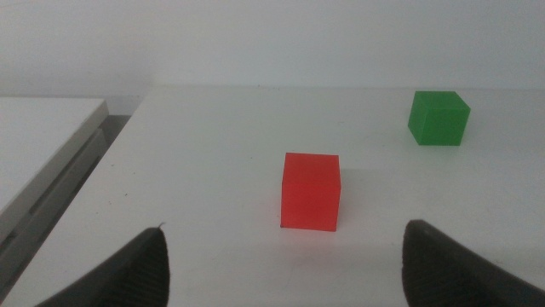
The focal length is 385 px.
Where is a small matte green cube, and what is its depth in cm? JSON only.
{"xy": [438, 118], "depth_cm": 46.1}
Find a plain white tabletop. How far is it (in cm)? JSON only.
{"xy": [214, 145], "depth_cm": 47.7}
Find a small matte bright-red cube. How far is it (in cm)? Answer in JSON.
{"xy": [311, 192], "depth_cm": 32.9}
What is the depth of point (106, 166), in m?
0.439
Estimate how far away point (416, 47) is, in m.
0.601
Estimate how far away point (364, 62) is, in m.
0.615
